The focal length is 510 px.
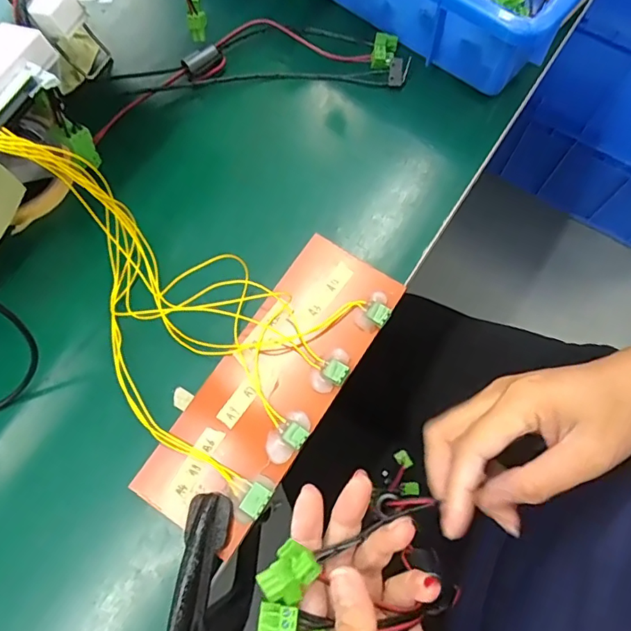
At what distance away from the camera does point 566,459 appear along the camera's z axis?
28.0cm

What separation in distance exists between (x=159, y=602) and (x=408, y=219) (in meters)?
0.29

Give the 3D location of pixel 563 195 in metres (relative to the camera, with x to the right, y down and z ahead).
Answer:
(0.545, -0.263, 1.113)

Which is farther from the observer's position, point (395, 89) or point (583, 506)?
point (395, 89)

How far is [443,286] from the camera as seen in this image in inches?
48.53

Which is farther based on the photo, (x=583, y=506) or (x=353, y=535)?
(x=583, y=506)

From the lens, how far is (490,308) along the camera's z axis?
3.966 feet

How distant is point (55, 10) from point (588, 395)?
35.5 centimetres

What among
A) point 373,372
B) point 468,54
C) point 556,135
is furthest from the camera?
point 556,135

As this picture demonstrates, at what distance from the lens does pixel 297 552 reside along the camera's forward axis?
0.830 feet

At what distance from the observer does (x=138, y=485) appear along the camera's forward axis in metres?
0.30

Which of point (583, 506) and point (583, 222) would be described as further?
point (583, 222)

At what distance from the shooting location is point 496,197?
118.2cm

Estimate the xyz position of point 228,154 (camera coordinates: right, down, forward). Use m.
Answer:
(-0.069, -0.127, 0.402)

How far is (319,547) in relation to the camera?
0.893 ft

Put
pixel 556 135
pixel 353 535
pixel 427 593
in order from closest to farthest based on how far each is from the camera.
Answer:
pixel 427 593 < pixel 353 535 < pixel 556 135

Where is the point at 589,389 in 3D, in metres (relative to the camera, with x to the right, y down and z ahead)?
(0.155, 0.042, 0.288)

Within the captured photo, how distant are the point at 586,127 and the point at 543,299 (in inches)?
16.03

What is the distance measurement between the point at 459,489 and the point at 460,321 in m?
0.34

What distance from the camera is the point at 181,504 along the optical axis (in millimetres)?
293

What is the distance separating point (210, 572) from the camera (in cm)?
27.8

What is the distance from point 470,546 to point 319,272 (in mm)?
231

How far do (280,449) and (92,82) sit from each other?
0.32 m
